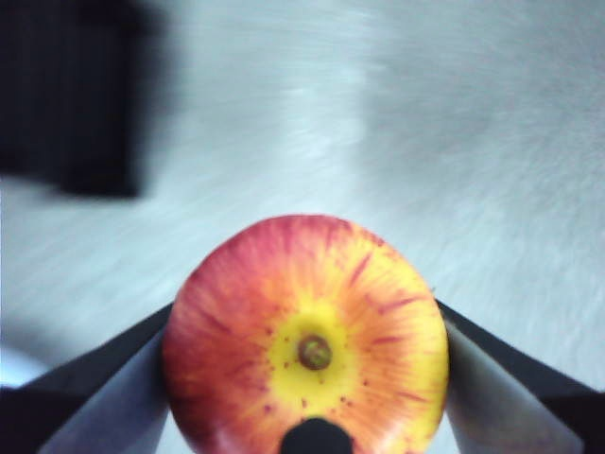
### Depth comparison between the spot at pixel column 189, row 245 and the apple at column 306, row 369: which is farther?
the spot at pixel column 189, row 245

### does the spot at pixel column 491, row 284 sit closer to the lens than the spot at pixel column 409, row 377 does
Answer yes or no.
no

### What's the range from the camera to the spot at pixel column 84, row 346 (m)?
0.288 metres

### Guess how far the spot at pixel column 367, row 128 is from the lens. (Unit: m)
0.249 metres

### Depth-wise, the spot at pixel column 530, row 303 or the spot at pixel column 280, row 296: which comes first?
the spot at pixel column 280, row 296

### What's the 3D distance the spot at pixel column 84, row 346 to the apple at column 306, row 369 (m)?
0.255 metres

